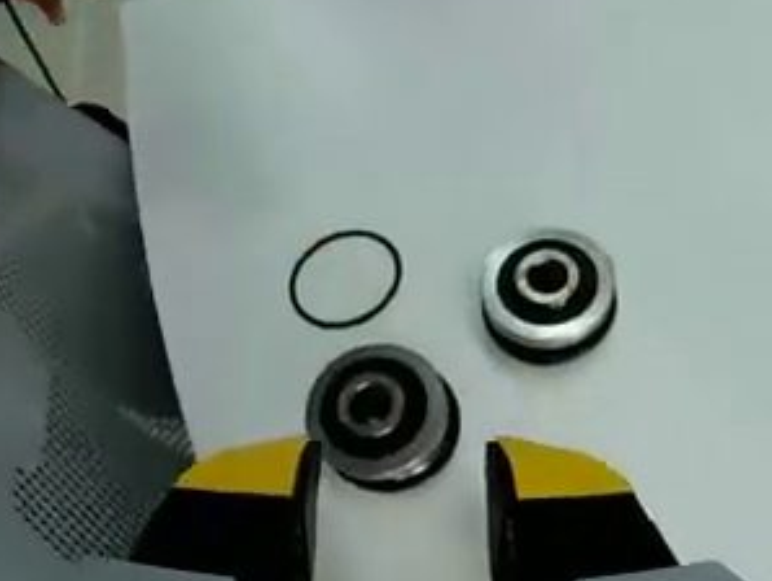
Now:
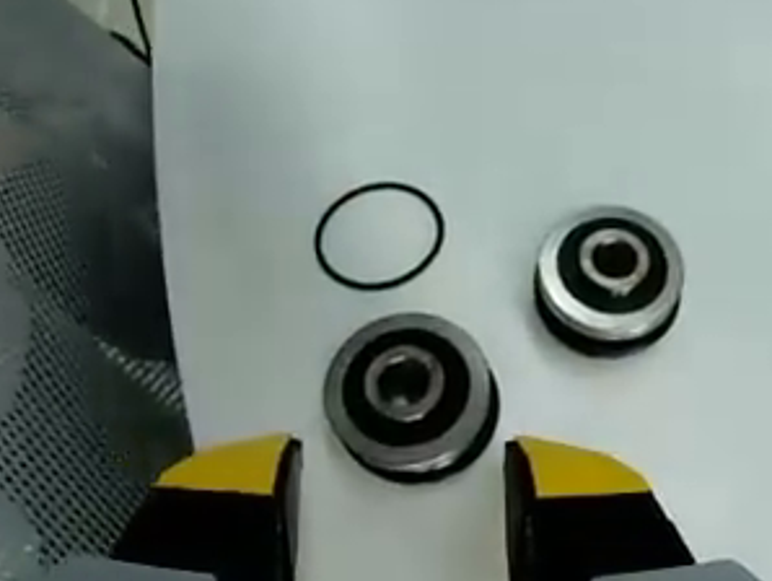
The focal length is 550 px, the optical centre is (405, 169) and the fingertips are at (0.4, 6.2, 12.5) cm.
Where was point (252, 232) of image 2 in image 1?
[234, 285]
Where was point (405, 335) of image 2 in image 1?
[369, 364]
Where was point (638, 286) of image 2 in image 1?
[571, 298]
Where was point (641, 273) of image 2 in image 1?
[572, 286]
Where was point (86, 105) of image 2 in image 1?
[74, 185]
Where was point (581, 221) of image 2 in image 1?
[517, 246]
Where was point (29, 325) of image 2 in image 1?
[47, 389]
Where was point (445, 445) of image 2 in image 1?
[410, 456]
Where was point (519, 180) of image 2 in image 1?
[465, 213]
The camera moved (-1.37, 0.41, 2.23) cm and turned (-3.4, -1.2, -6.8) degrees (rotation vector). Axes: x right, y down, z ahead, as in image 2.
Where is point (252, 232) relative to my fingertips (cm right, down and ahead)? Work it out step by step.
Match in image 1: (234, 285)
Lens distortion: too large to triangulate
Depth ≈ 19.1 cm
Right of the camera ≈ -5.5 cm
Down from the camera ≈ 2.2 cm
Offset = (right, down, depth) − fingertips = (-5.5, 2.2, 19.1) − (0.4, 6.2, 12.5) = (-5.9, -4.0, 6.6) cm
Between the fingers? no
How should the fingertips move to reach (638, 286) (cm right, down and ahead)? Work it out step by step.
Match in image 1: (571, 298)
Lens distortion: too large to triangulate
Depth ≈ 13.5 cm
Right of the camera ≈ 6.2 cm
Down from the camera ≈ 3.1 cm
Offset = (right, down, depth) − fingertips = (6.2, 3.1, 13.5) − (0.4, 6.2, 12.5) = (5.8, -3.1, 1.0) cm
Between the fingers? no
